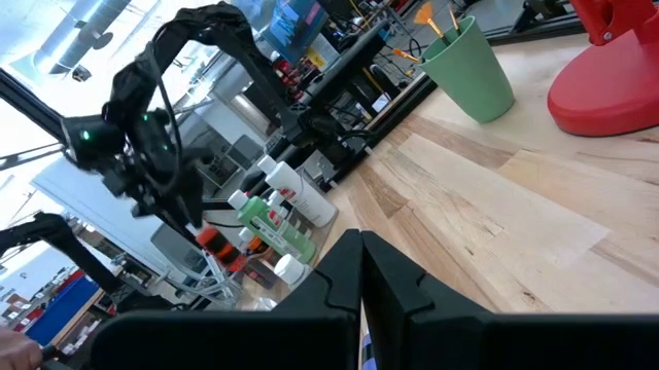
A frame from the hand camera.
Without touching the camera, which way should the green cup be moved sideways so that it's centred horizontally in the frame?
Left.
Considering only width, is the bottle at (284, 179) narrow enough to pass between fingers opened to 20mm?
No.
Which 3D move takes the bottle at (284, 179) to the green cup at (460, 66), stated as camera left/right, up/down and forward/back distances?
240mm to the right / 135mm up / 180mm back.
